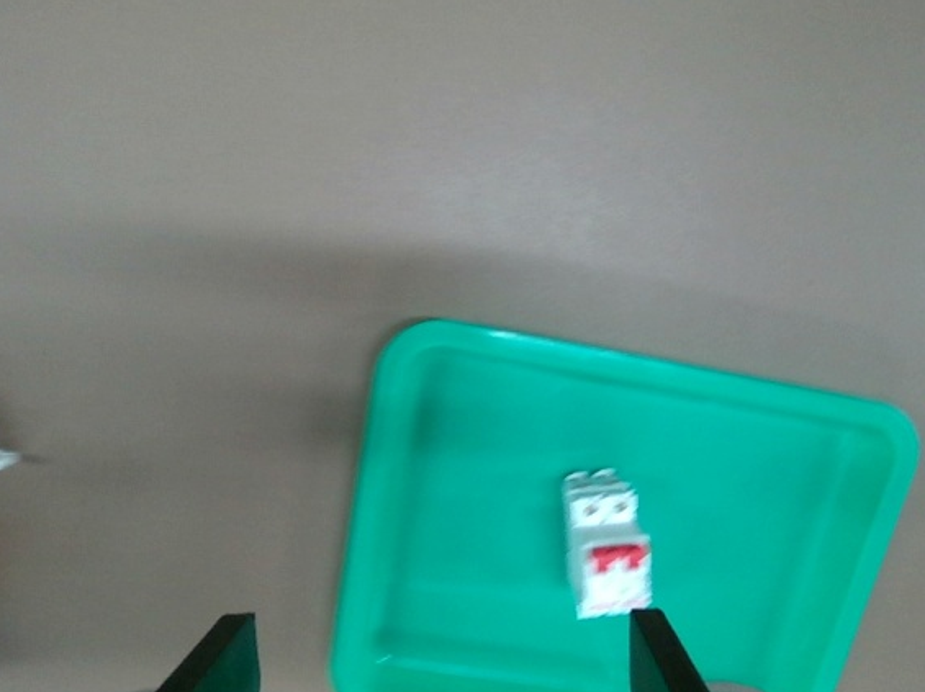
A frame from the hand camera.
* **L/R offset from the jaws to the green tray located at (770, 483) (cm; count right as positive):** +19.8
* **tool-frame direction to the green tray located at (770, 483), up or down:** down
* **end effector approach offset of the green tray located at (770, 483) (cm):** 24.3
